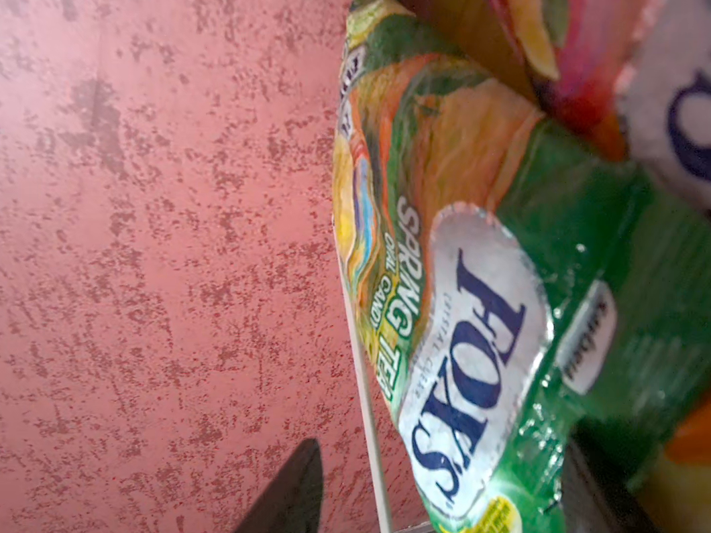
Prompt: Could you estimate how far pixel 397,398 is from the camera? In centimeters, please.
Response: From where the picture was taken, pixel 397,398 is about 12.8cm away.

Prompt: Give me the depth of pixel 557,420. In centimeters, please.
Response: The picture puts pixel 557,420 at a depth of 7.9cm.

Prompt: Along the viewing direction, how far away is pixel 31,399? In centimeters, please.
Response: Seen from the camera, pixel 31,399 lies at a depth of 32.8cm.

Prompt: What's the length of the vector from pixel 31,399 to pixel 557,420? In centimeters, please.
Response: The direct distance between pixel 31,399 and pixel 557,420 works out to 34.0cm.

